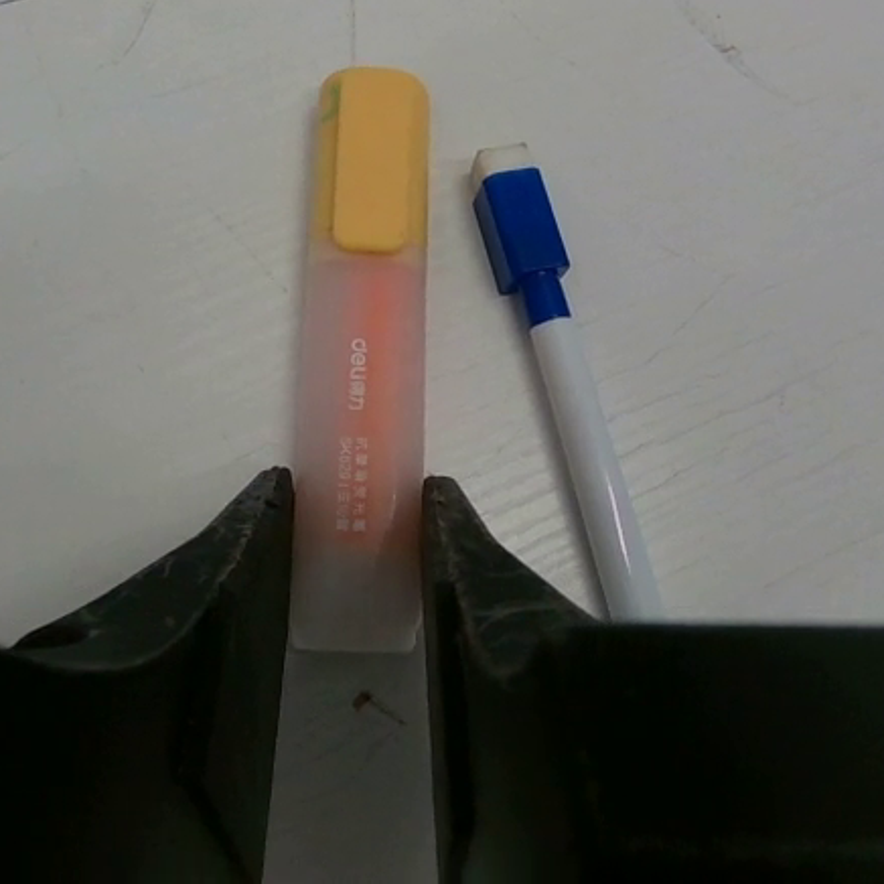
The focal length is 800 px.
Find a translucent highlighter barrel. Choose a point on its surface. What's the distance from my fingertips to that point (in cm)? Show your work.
Where the fingertips would meet: pixel (359, 494), depth ≈ 14.9 cm
Translucent highlighter barrel: pixel (355, 418), depth ≈ 14.9 cm
Ahead = object depth - fingertip depth = 14.9 - 14.9 = 0.0 cm
Right of the fingertips ≈ -0.1 cm
Down from the fingertips ≈ -1.4 cm
Straight-line distance = sqrt(ahead^2 + right^2 + down^2) = sqrt(0.0^2 + (-0.1)^2 + (-1.4)^2) = 1.4 cm
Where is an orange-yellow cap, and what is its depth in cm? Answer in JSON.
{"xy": [374, 159], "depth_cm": 15.7}
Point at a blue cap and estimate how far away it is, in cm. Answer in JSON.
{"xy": [520, 236], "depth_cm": 16.0}
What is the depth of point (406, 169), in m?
0.16
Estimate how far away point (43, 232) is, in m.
0.16
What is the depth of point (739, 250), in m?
0.18
